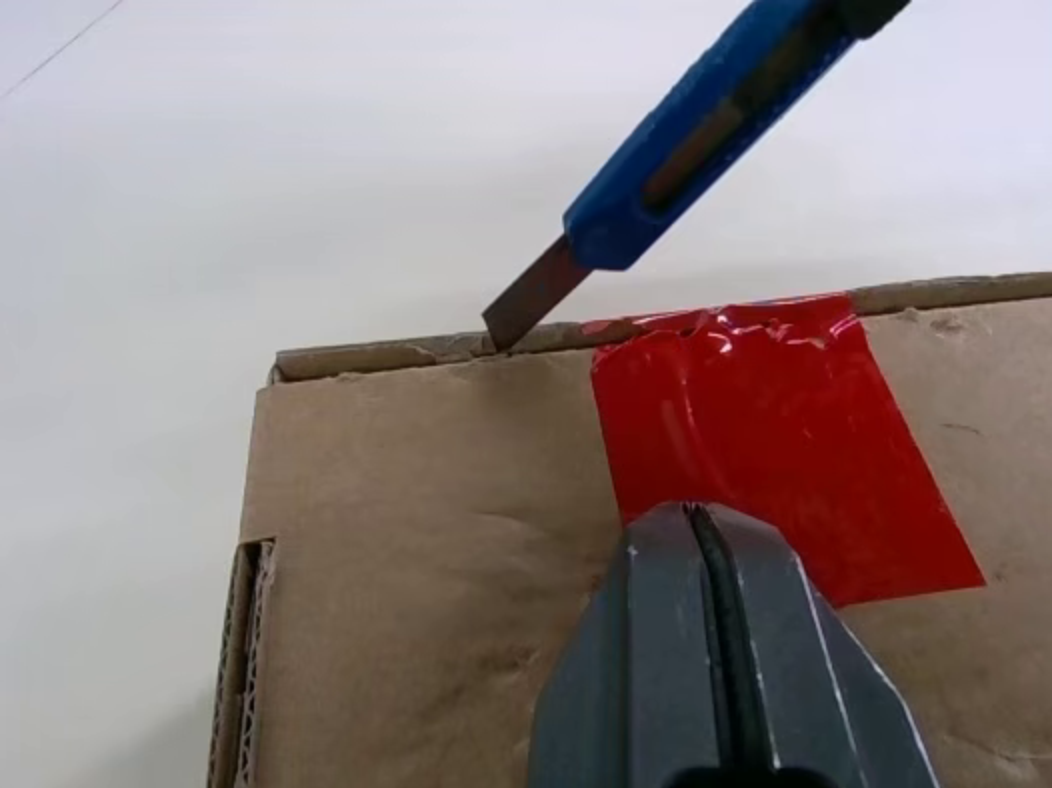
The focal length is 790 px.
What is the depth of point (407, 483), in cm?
10.4
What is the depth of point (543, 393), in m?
0.11
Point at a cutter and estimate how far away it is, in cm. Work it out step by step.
Location: (691, 121)
Edge pixels: (647, 114), (713, 184)
Apparent size = √((713 - 647)² + (184 - 114)²) = 96 px
Physical size ≈ 1.2 cm
Distance = focal length × physical size / apparent size = 790 × 1.2 / 96 = 9.9 cm
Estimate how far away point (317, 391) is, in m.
0.12
